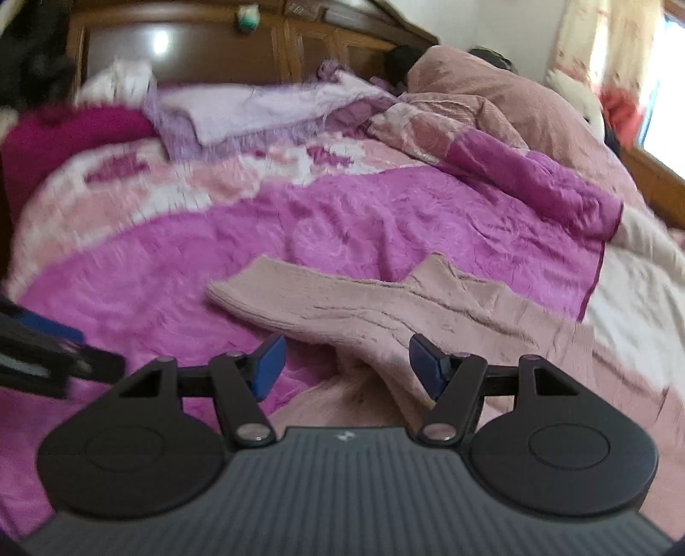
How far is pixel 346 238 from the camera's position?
35.3cm

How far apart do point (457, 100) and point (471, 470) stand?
37.72 inches

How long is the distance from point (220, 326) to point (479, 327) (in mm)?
195

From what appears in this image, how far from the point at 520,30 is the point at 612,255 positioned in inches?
101.82

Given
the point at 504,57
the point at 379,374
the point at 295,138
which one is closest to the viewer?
the point at 379,374

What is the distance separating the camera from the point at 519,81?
848mm

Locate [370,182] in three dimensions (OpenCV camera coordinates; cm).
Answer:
(3.9, -13.8, 52.5)

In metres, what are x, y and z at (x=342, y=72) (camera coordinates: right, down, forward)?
(-0.018, -0.764, 1.107)

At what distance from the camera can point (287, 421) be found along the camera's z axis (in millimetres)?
159

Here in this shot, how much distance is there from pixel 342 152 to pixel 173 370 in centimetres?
59.5

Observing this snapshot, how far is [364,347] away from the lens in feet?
0.608

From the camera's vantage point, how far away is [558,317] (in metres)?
0.294

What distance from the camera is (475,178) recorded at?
23.90 inches

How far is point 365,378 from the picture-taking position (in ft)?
0.625

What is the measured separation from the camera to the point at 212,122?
488 mm

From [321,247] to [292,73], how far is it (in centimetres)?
97.8

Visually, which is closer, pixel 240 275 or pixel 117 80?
pixel 240 275

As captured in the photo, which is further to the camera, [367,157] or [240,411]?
[367,157]

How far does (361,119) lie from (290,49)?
21.46 inches

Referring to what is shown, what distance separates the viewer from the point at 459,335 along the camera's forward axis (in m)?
0.221

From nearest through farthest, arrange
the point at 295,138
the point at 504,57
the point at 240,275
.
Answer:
the point at 240,275 < the point at 295,138 < the point at 504,57

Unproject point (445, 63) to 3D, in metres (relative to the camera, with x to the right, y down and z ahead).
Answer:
(0.389, -0.799, 1.043)

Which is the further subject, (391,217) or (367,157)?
(367,157)
